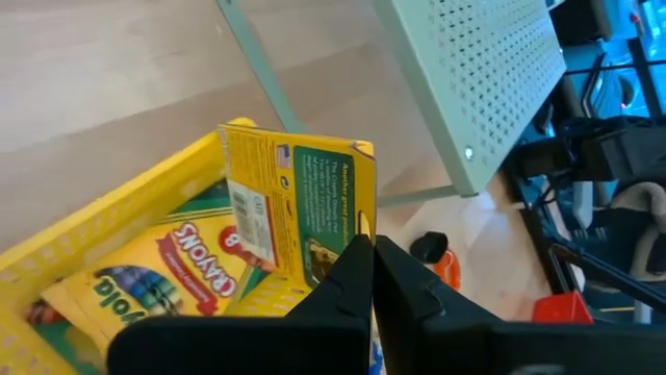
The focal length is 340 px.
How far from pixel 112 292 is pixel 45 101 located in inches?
4.12

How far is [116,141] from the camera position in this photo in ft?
0.627

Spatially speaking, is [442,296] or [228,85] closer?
[442,296]

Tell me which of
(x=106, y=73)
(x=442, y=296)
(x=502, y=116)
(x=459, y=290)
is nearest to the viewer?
(x=442, y=296)

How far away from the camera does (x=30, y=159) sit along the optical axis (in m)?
0.166

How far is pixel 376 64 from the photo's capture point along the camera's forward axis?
0.359m

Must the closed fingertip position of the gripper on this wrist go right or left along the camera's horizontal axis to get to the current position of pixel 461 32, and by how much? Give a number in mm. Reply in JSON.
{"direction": "right", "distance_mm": 68}

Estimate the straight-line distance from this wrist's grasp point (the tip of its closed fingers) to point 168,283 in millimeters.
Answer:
131

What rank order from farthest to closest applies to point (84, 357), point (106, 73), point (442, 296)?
point (106, 73) > point (84, 357) > point (442, 296)

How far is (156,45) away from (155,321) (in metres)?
0.228

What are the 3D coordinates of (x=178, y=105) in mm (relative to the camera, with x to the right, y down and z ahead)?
(-102, -55, 217)

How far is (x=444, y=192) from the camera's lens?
20.6cm

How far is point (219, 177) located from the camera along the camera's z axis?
0.223 meters

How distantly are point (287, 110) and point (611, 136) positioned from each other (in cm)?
43.2

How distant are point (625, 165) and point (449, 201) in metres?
0.249

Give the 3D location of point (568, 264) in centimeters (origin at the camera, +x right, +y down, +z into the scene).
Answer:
(39.9, 12.4, 57.2)

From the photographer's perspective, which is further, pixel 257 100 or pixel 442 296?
pixel 257 100

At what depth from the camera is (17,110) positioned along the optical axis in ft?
0.542

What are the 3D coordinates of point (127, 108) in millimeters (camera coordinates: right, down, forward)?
(-123, -49, 197)

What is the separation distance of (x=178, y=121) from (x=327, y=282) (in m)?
0.186

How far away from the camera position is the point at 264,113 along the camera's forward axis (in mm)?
260

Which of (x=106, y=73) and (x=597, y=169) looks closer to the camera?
(x=106, y=73)

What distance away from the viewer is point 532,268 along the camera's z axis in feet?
1.771

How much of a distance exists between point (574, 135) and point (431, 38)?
39.3 centimetres

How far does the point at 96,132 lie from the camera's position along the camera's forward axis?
18.5cm

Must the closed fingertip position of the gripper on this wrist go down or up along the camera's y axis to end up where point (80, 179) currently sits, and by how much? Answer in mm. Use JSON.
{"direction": "up", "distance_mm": 25}

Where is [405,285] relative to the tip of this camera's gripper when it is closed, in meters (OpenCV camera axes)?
(0.005, 0.001, -0.039)
